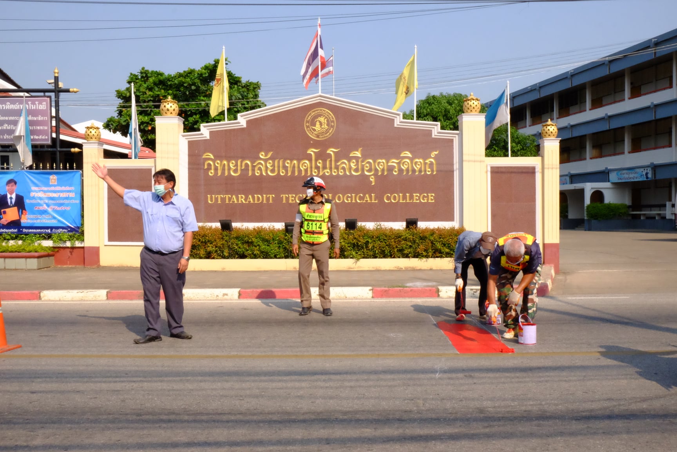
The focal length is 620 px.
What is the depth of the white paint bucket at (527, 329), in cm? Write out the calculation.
Edge pixels: (526, 314), (526, 344)
Physical span: about 32.1 cm
Span in the image = 344 - 314 = 30 px
Depth = focal length * physical span / span in the image = 620 * 32.1 / 30 = 663.4 cm
